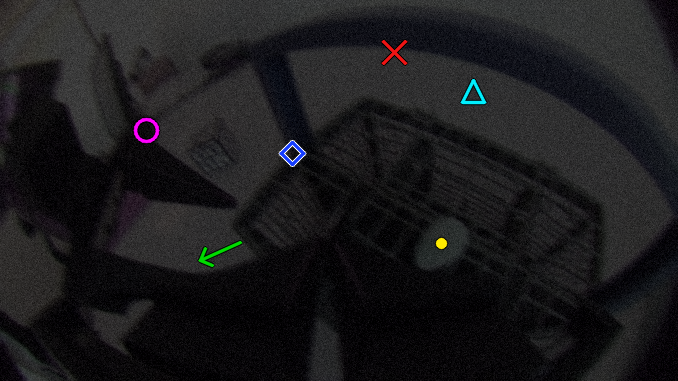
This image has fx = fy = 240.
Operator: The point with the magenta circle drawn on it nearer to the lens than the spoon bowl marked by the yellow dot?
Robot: No.
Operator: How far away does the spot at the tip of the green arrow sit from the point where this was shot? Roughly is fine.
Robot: I'd estimate 0.28 m.
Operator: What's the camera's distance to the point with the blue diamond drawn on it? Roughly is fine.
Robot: Somewhere near 0.16 m.
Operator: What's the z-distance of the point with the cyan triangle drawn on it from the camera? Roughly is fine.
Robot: Close to 0.34 m.
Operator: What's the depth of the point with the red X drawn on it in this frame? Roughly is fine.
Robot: Depth: 0.49 m.
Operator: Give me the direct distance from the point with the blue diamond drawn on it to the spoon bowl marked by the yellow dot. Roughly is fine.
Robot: My estimate is 0.11 m.
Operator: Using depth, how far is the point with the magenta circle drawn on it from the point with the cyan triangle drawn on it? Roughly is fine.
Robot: 0.44 m
